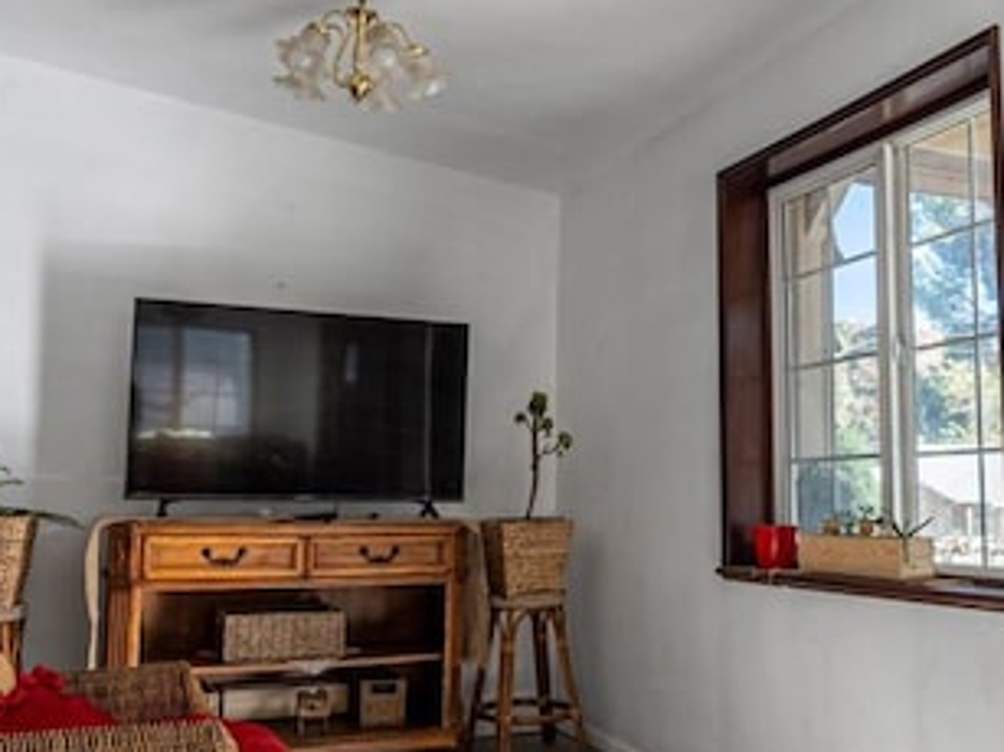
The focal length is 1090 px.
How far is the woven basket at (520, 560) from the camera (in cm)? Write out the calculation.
Endpoints: (482, 554), (571, 554)
Physical size: about 31.7 cm
Size in pixels = 571 - 482 = 89 px
Distance from the camera = focal length * physical size / size in pixels = 1090 * 31.7 / 89 = 388.2 cm
